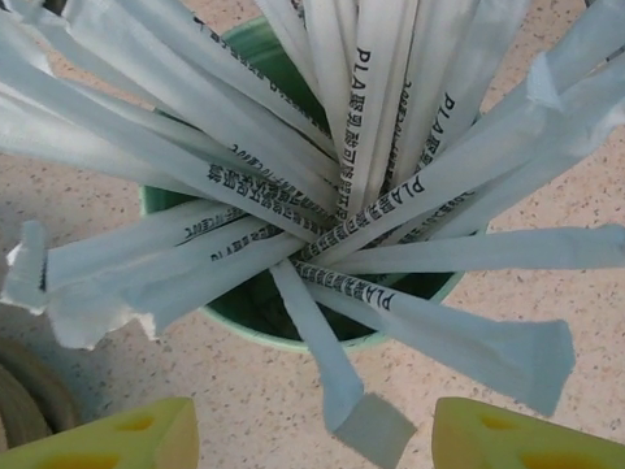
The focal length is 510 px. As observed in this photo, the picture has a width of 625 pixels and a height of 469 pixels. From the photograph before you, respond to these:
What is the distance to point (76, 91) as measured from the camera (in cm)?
10.9

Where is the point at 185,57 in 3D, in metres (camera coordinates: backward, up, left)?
(-0.129, 0.045, 0.032)

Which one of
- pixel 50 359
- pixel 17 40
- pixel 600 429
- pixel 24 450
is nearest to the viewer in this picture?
pixel 24 450

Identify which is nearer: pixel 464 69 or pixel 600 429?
pixel 464 69

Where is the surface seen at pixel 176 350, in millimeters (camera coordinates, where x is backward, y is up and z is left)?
(-295, -67, 79)

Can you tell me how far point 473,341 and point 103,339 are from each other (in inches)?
10.11

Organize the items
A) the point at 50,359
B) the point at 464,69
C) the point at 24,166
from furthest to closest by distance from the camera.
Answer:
the point at 24,166
the point at 50,359
the point at 464,69

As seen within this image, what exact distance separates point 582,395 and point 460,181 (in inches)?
8.06

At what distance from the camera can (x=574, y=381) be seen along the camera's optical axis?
0.907 ft

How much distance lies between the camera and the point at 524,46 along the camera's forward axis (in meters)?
0.319

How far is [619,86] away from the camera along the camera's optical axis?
0.305 feet

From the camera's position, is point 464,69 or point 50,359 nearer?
point 464,69

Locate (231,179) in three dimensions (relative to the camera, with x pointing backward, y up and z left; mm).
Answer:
(-146, 16, 23)

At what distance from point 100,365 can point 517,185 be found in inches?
10.28

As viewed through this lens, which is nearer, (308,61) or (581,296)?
(308,61)

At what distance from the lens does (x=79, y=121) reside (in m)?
0.110

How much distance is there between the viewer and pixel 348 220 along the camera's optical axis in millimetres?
172

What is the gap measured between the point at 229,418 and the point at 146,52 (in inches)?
8.72

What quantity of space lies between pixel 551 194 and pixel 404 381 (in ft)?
0.456

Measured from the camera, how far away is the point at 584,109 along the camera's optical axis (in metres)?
0.099

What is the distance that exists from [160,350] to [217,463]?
0.233 ft

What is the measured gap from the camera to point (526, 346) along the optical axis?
90 mm

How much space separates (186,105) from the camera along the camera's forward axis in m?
0.132
